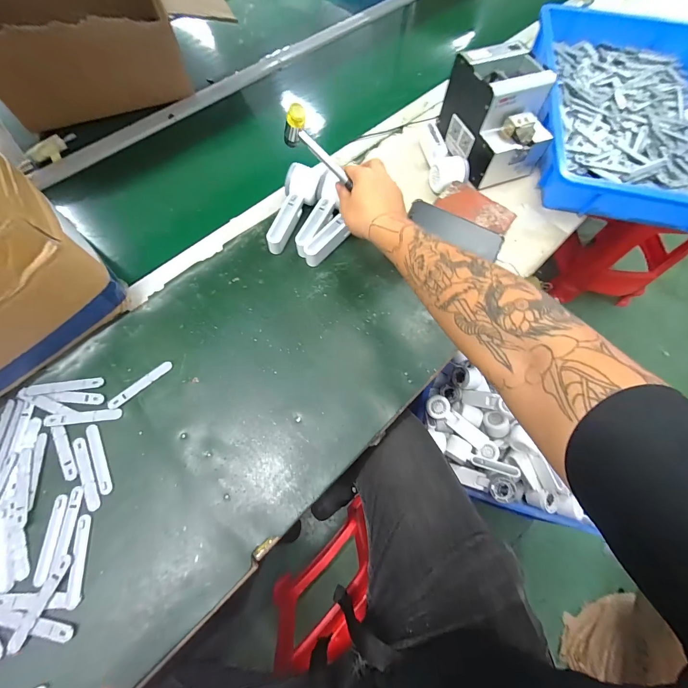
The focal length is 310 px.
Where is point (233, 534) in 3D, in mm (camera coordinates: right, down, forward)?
(-137, 238, 388)

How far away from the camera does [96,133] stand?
637mm

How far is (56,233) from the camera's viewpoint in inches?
14.03

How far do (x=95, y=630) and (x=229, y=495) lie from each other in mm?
185

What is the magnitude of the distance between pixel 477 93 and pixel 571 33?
521mm

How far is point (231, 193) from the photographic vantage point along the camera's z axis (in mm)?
879

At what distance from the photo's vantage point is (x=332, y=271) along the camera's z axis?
1.755 feet

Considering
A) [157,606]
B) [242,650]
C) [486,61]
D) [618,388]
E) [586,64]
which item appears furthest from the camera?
[242,650]

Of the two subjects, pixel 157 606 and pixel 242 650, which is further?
pixel 242 650

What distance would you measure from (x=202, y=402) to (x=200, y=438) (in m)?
0.050

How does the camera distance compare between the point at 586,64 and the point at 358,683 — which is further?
the point at 586,64

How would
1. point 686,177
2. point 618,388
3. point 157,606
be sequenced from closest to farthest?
point 618,388 → point 157,606 → point 686,177

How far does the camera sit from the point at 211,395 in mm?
452

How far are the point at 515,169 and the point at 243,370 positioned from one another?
618 mm

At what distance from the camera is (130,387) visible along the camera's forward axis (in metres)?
0.447

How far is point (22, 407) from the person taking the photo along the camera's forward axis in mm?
424

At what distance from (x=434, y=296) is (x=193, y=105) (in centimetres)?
73.3

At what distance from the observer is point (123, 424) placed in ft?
1.406

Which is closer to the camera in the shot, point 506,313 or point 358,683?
point 506,313

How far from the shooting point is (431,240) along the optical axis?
348 millimetres

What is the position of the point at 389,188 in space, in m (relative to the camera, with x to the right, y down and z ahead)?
(0.063, -0.215, 0.429)

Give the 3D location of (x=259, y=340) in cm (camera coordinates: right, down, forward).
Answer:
(-13.2, -0.5, 48.5)

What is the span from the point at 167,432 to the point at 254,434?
4.65 inches
